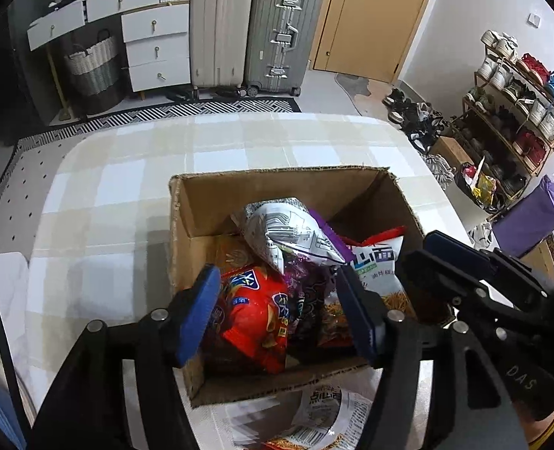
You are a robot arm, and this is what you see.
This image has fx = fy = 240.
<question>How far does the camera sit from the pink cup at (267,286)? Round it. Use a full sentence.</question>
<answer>This image doesn't seem to have a pink cup in it.</answer>
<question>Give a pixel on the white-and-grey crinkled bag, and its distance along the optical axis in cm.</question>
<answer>(285,232), 16 centimetres</answer>
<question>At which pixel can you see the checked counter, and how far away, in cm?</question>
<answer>(113,182), 27 centimetres</answer>
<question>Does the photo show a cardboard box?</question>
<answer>Yes.</answer>
